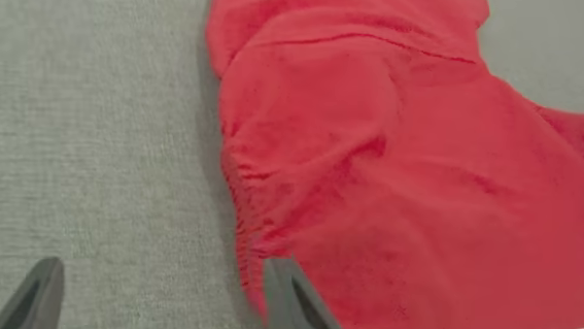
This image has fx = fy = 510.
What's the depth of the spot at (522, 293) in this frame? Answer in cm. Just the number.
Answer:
25.4
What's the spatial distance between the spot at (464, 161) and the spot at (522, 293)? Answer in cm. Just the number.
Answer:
7.1
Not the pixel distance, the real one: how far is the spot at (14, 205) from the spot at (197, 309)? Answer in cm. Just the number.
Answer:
7.9
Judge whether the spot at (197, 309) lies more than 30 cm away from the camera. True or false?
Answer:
false
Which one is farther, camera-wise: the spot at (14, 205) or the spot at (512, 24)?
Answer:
spot at (512, 24)
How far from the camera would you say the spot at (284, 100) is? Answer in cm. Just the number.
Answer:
21.9
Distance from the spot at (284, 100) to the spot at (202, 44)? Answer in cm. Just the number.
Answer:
7.2
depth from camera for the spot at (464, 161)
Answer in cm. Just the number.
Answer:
28.6
